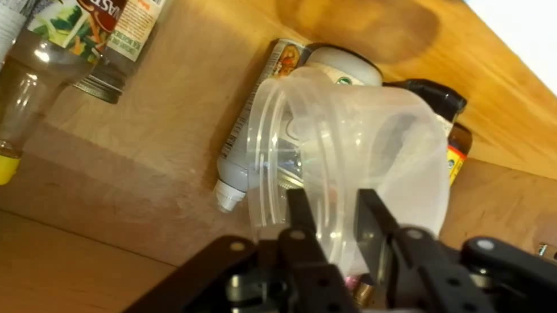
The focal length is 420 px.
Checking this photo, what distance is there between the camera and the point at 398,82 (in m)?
0.397

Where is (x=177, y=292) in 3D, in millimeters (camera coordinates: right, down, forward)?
(-24, 32, 97)

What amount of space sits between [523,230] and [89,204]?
1.508 ft

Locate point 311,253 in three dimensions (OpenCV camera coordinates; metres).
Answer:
(0.009, 0.027, 0.116)

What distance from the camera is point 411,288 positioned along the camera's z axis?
0.106 m

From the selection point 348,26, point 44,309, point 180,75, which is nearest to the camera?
point 44,309

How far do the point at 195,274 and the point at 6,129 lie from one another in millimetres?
235

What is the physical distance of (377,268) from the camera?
0.139 metres

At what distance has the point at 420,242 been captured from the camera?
0.406 feet

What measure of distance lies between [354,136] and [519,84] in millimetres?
168

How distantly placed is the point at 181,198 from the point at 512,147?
34.6 centimetres

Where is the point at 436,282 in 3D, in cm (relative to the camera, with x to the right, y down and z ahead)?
(3.6, 2.9, 9.8)

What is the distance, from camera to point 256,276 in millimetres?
118

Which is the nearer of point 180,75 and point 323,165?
point 323,165

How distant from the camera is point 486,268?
0.117 m

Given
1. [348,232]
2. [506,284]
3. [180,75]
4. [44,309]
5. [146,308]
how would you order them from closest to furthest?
[146,308], [506,284], [348,232], [44,309], [180,75]

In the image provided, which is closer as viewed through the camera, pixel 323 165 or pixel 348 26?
pixel 323 165

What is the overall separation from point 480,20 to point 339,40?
0.493 ft

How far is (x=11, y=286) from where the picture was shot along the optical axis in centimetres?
28.7

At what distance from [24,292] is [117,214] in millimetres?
156

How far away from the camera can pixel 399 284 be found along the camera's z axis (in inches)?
4.50

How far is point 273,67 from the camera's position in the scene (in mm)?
436

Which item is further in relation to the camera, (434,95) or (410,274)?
(434,95)
